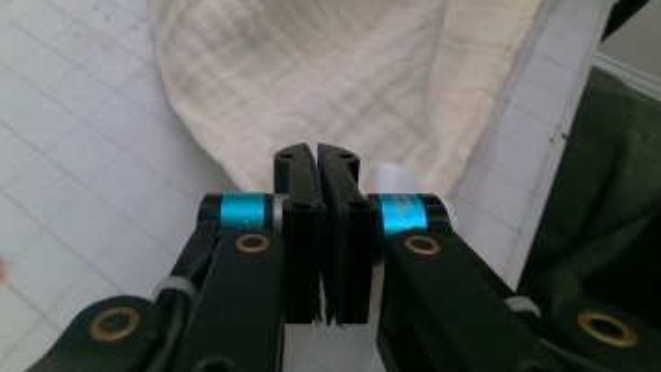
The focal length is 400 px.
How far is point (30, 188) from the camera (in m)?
0.150
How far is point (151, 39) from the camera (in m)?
0.193
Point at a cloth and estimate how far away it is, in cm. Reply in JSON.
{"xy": [340, 39], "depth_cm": 17.6}
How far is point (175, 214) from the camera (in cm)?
14.8
